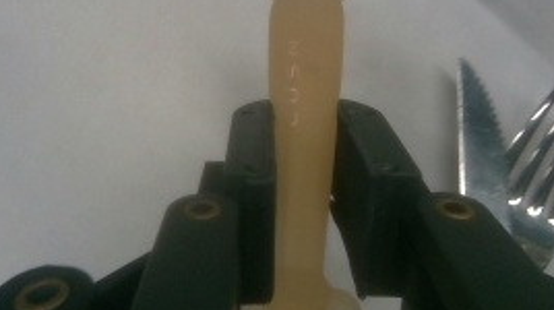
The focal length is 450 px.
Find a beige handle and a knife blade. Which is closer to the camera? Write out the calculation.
Beige handle: pixel (309, 306), depth ≈ 8.5 cm
Knife blade: pixel (482, 143), depth ≈ 13.6 cm
Depths: 8.5 < 13.6
Answer: beige handle
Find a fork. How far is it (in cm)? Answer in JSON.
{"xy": [542, 187], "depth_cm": 13.7}
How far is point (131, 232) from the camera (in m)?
0.139
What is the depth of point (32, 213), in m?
0.141
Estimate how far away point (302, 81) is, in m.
0.085
